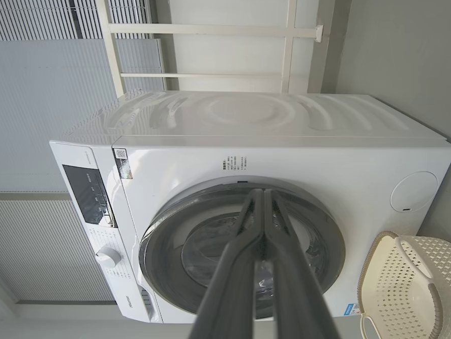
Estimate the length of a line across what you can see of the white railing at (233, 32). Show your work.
Actual span ≈ 88.8 cm
Edges: (102, 35), (322, 30)
Span in the image = √((322 − 102)² + (35 − 30)²) = 220 px
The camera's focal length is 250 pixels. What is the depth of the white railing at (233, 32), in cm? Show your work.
Distance = focal length × actual span / span in the image = 250 × 88.8 / 220 = 100.9 cm
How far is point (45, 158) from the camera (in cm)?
135.6
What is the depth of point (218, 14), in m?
1.045
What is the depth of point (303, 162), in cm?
45.5
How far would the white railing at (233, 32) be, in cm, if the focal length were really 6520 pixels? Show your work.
Distance = focal length × actual span / span in the image = 6520 × 88.8 / 220 = 2631.7 cm
